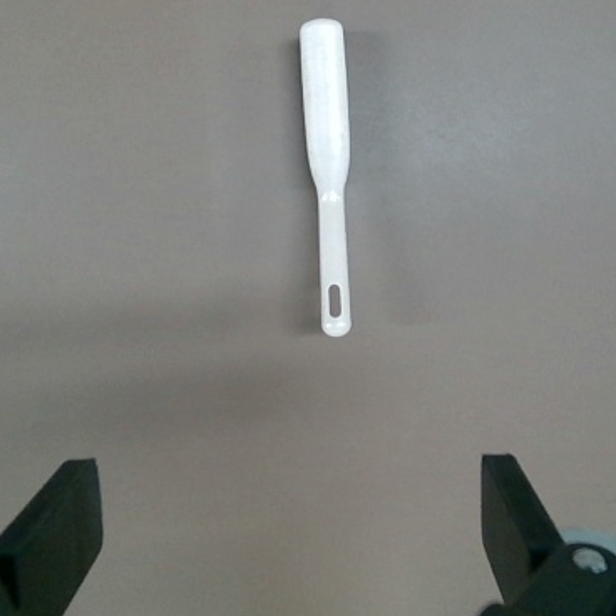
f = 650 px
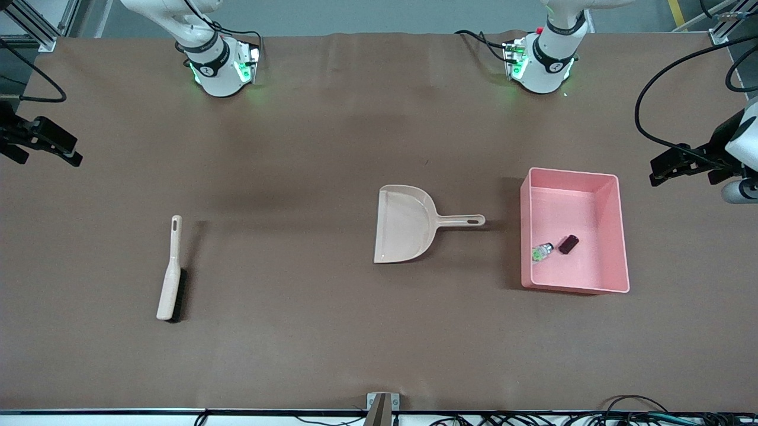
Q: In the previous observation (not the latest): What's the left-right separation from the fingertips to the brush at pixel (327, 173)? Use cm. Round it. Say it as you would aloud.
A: Right one centimetre.
